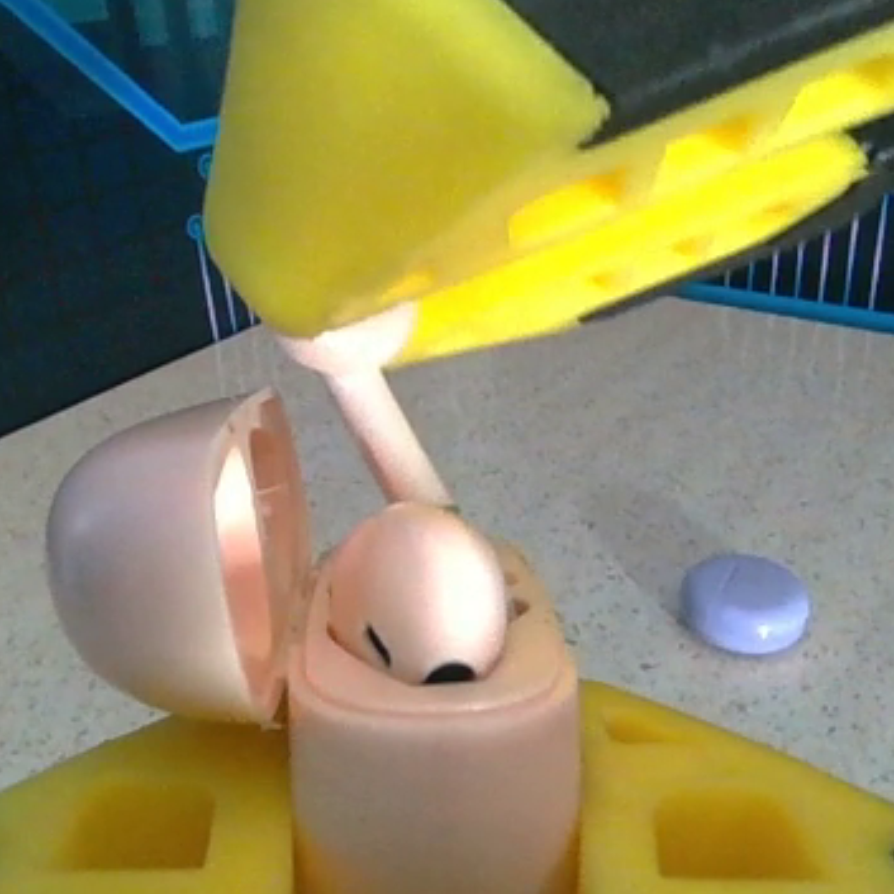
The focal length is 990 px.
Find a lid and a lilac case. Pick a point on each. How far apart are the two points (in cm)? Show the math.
Lid: pixel (158, 558), depth ≈ 6.3 cm
Lilac case: pixel (745, 601), depth ≈ 38.0 cm
Offset across the image ≈ 16.1 cm
Depth offset = 38.0 − 6.3 = 31.7 cm
Straight-line distance = √(offset across the image² + depth offset²) = √(16.1² + 31.7²) = 35.6 cm
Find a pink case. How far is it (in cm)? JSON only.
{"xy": [436, 796], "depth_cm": 5.8}
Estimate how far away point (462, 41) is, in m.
0.068
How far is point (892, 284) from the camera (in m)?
0.707
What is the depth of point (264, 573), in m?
0.069
